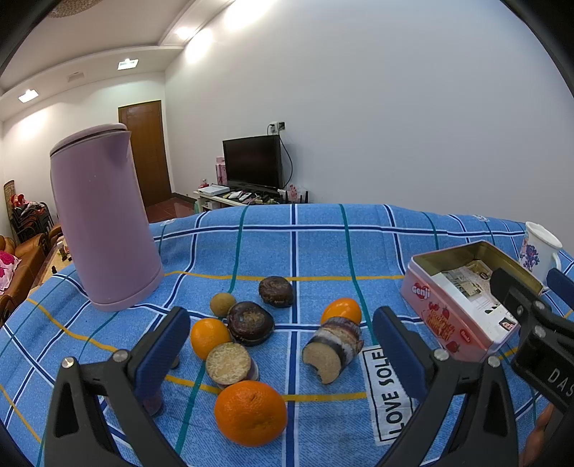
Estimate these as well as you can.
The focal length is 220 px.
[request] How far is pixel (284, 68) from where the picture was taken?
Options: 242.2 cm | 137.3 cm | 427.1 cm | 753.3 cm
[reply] 137.3 cm
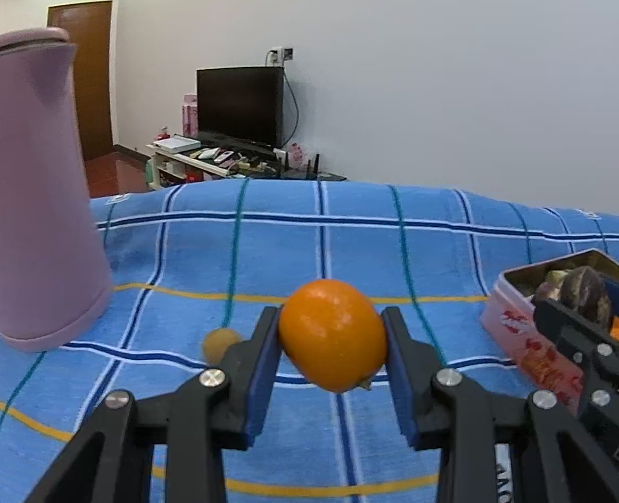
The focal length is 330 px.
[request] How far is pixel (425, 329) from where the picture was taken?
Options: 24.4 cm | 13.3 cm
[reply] 24.4 cm
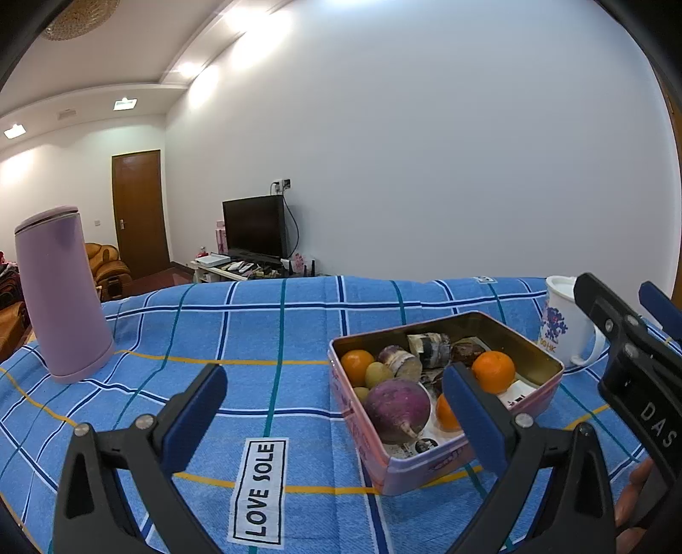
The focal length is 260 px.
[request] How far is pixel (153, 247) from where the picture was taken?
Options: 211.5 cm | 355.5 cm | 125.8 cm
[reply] 355.5 cm
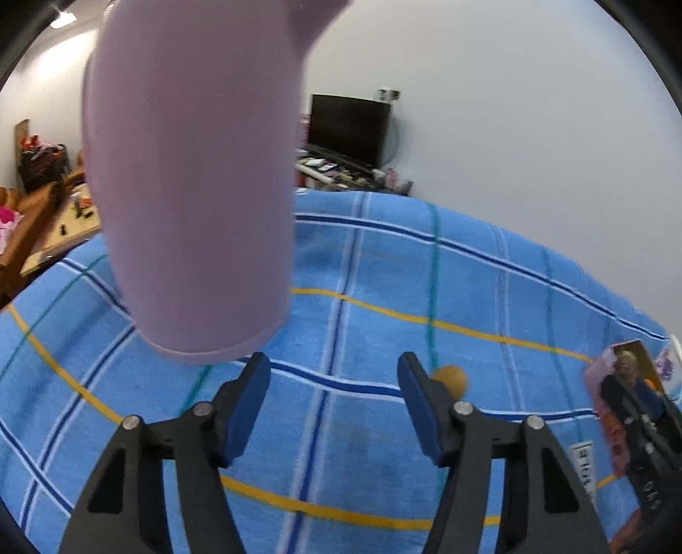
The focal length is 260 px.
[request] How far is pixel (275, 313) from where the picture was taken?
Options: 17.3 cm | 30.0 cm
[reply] 17.3 cm
